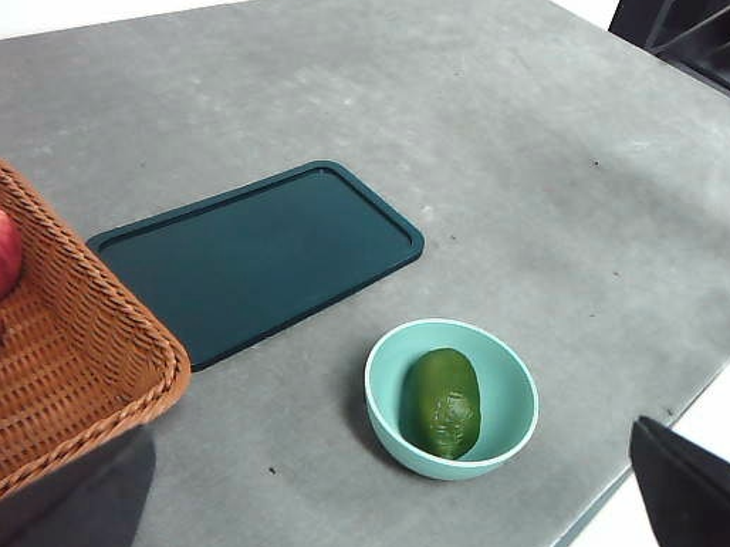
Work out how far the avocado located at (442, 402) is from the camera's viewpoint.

Around 43.7 cm.

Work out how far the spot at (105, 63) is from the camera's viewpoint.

Around 77.3 cm.

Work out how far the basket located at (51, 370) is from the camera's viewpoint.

Around 45.6 cm.

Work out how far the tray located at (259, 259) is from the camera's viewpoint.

Around 57.3 cm.

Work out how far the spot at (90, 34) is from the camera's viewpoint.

Around 81.4 cm.

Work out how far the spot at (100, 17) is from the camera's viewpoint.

Around 84.3 cm.

